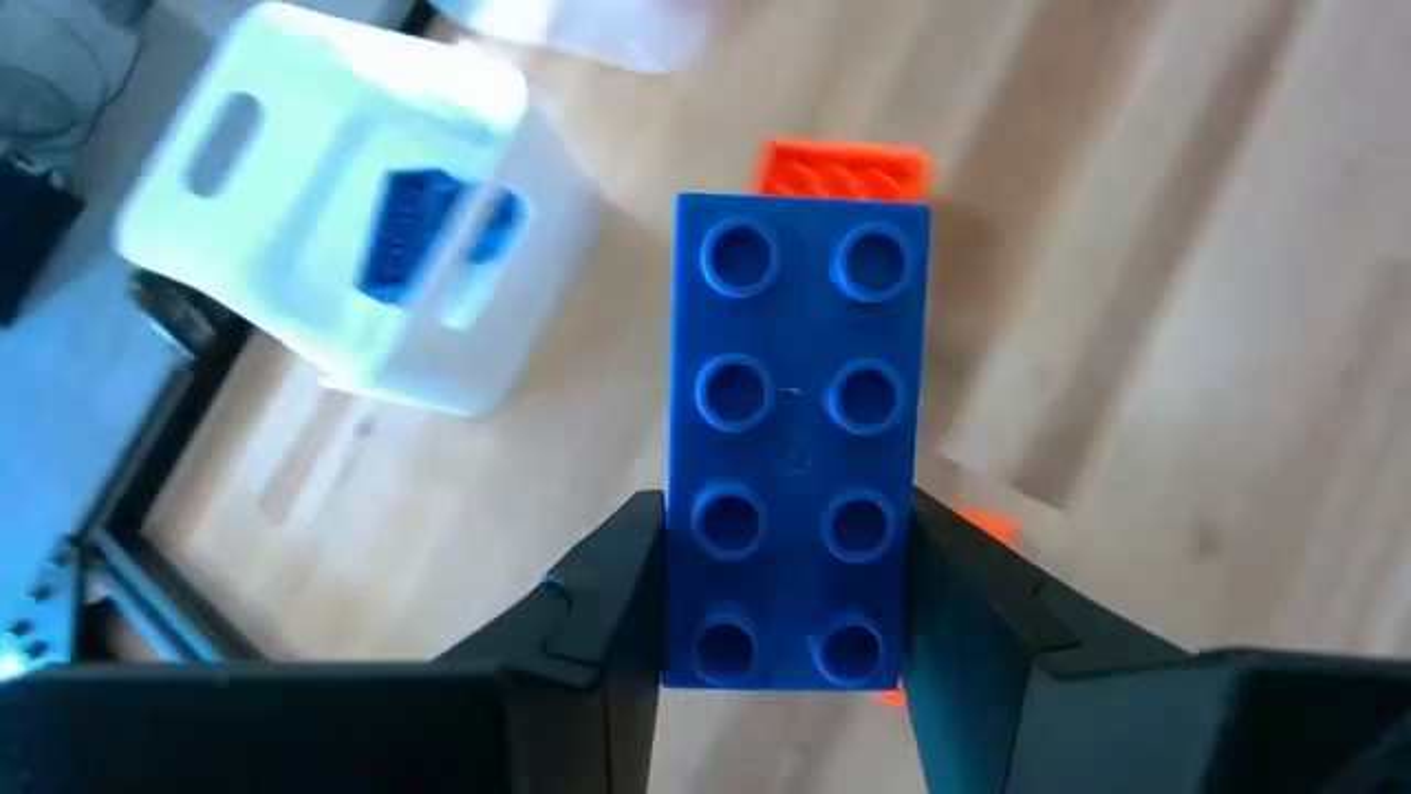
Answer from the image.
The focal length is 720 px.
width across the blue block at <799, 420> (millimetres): 31
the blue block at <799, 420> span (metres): 0.06
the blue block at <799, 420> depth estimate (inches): 4
